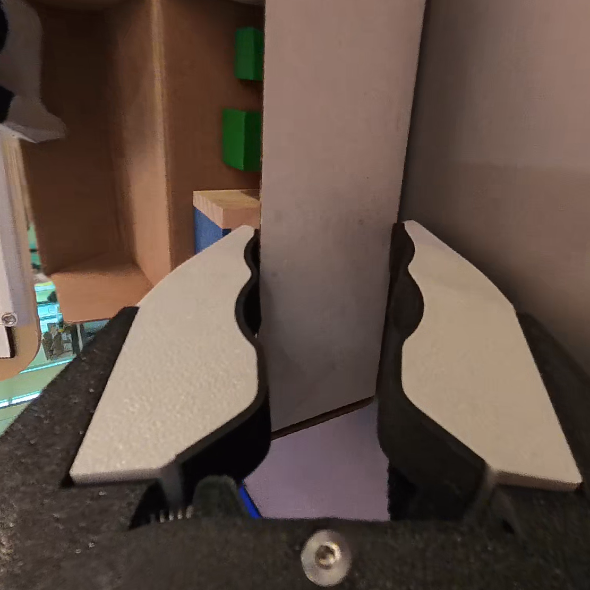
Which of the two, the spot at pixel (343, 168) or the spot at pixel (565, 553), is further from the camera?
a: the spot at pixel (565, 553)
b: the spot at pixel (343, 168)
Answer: b
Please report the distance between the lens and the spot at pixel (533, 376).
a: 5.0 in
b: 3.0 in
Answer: b
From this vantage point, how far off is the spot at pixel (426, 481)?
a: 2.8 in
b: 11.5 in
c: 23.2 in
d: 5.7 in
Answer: a
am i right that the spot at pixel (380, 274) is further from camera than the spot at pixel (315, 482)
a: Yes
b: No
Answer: b
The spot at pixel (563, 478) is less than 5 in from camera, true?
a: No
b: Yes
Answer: b
